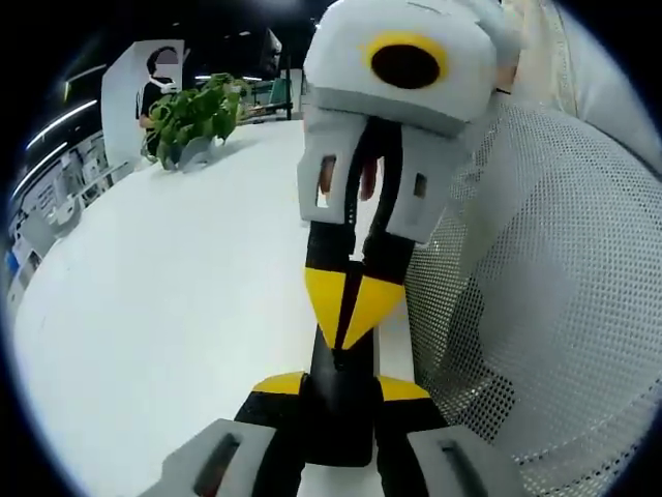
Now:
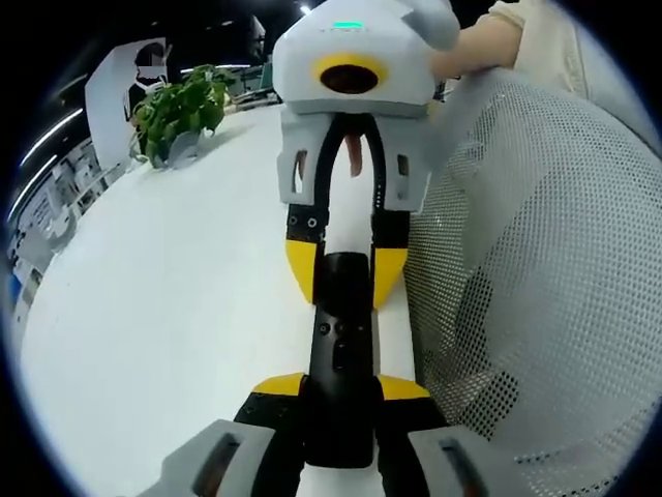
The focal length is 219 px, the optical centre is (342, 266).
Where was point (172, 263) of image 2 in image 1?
[178, 260]
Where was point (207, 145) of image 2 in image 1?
[217, 153]
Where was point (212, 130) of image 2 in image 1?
[223, 140]
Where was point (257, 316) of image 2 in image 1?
[261, 314]
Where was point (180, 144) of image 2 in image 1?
[191, 149]
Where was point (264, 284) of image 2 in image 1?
[270, 285]
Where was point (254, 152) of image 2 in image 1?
[264, 164]
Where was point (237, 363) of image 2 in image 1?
[238, 358]
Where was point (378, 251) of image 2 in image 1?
moved
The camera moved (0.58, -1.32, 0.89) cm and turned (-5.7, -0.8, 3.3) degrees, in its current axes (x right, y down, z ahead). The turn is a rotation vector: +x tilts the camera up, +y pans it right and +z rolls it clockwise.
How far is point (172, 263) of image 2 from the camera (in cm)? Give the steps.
Match in image 1: (178, 260)
Lens distortion: too large to triangulate
Depth by eye ~ 19.1 cm
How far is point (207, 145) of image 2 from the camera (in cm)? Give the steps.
Match in image 1: (217, 153)
Lens distortion: too large to triangulate
Depth by eye ~ 52.0 cm
